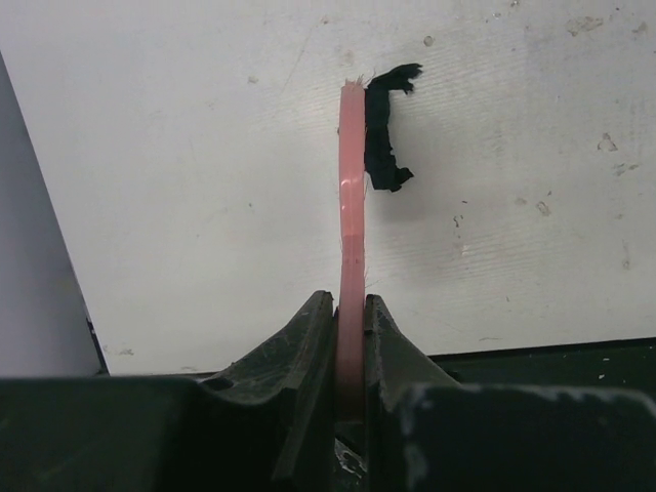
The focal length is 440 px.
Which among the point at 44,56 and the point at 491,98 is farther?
the point at 44,56

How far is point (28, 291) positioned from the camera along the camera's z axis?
0.45 meters

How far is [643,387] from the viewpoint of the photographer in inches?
12.36

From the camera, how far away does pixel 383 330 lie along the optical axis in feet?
0.34

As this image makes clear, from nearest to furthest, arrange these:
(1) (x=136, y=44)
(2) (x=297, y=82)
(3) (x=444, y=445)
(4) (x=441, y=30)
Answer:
1. (3) (x=444, y=445)
2. (4) (x=441, y=30)
3. (2) (x=297, y=82)
4. (1) (x=136, y=44)

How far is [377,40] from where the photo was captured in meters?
0.32

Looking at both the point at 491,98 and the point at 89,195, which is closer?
the point at 491,98

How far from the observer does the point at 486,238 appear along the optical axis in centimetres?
32.7

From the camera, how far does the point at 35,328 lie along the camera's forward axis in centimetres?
45.7

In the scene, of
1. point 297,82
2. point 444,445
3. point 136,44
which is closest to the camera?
point 444,445

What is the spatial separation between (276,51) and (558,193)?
234 millimetres

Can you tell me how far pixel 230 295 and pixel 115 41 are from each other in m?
0.23

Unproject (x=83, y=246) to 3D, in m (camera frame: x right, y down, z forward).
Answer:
(-0.231, 0.001, 0.441)

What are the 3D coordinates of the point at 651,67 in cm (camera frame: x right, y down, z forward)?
(21.1, -11.7, 27.1)

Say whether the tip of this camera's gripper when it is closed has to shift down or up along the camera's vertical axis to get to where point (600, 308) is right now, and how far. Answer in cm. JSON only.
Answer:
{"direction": "down", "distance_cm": 2.8}

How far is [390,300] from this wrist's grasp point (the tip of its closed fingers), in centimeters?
21.8

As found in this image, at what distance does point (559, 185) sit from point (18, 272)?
1.600 feet

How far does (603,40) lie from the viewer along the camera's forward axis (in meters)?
0.28

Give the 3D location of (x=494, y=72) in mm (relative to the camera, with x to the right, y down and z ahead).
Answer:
(116, -121, 300)

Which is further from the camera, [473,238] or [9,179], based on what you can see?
[9,179]

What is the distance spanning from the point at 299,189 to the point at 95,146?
0.19 metres

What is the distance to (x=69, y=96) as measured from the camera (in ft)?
1.33

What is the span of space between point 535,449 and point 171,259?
1.365 feet

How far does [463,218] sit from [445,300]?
68 millimetres

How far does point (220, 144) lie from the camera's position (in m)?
0.37

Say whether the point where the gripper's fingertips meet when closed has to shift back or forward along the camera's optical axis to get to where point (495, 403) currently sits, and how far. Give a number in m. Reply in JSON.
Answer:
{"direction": "back", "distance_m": 0.118}

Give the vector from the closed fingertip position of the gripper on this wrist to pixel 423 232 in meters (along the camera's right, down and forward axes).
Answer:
(0.067, -0.029, 0.191)
